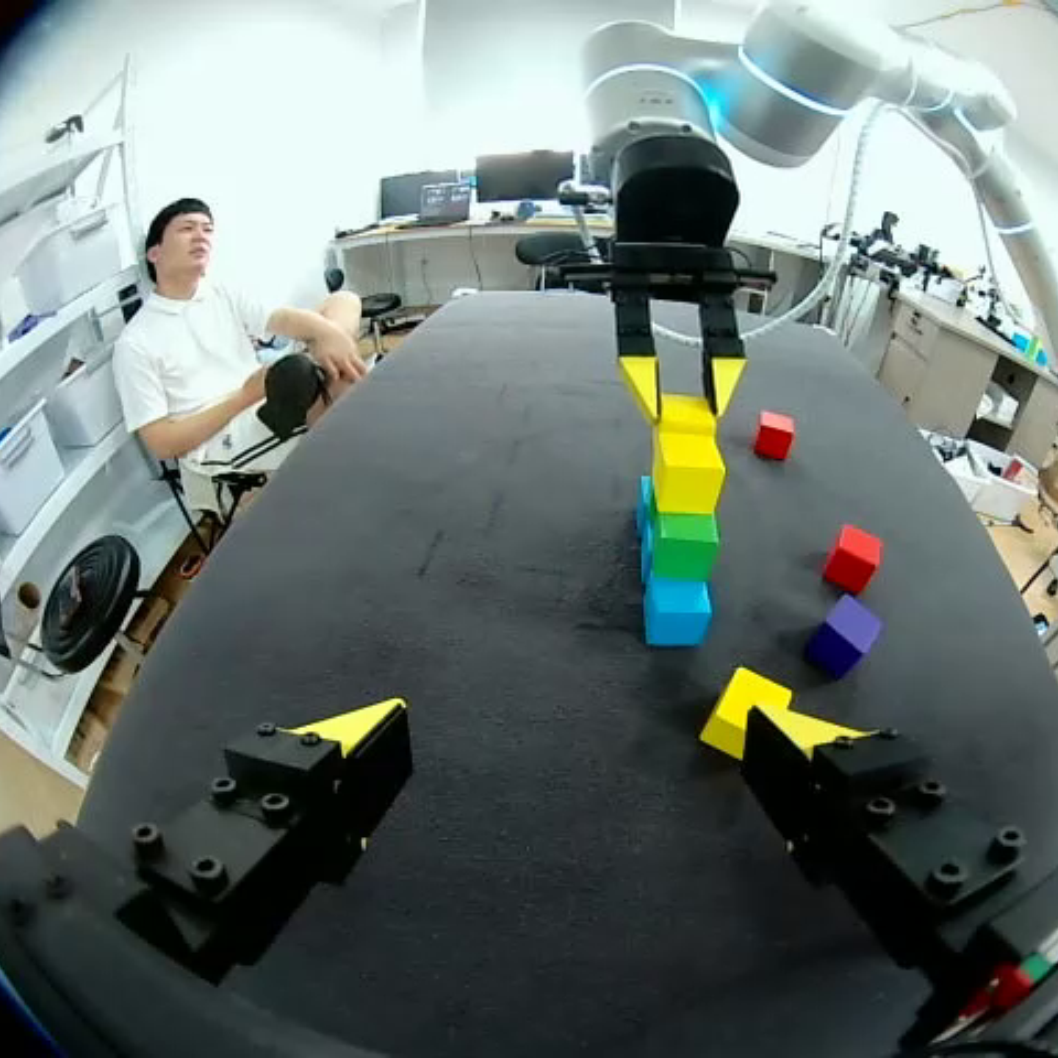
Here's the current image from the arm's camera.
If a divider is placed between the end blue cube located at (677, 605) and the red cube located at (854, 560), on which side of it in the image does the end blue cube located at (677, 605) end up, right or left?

left

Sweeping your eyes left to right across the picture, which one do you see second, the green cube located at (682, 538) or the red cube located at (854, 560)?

the red cube

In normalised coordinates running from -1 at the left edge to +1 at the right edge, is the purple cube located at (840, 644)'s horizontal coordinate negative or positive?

positive

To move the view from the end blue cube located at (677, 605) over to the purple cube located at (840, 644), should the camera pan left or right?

right

